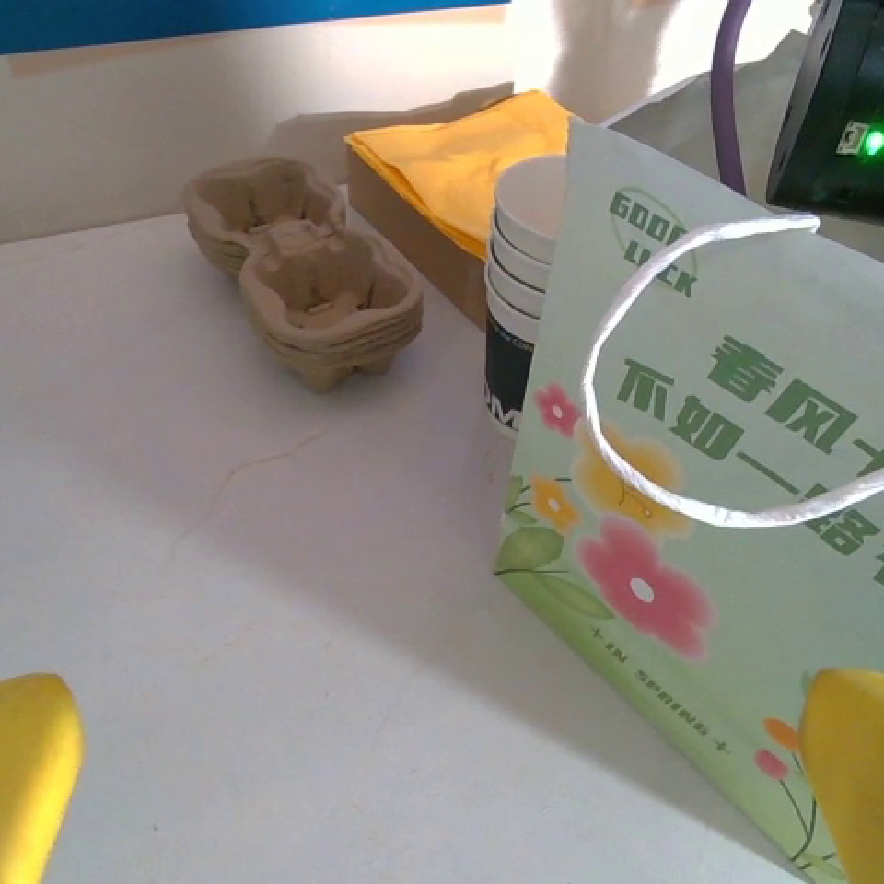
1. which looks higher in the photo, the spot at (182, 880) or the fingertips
The fingertips are higher in the photo.
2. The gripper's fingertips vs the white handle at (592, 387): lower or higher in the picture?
The gripper's fingertips are lower in the picture.
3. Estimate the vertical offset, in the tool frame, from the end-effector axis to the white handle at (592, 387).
The gripper should go 0.023 meters down.
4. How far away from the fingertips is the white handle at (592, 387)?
It's 0.184 meters.
